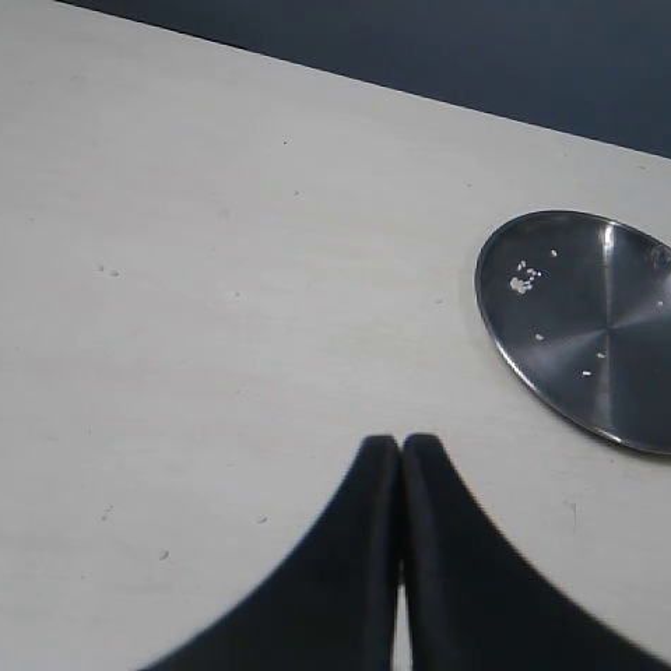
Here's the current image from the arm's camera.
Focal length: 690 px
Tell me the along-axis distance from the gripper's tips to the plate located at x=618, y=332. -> Estimated 32.0 cm.
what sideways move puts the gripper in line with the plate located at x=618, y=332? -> About 14.8 cm to the right, I think.
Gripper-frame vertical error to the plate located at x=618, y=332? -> Move 10.5 cm down.
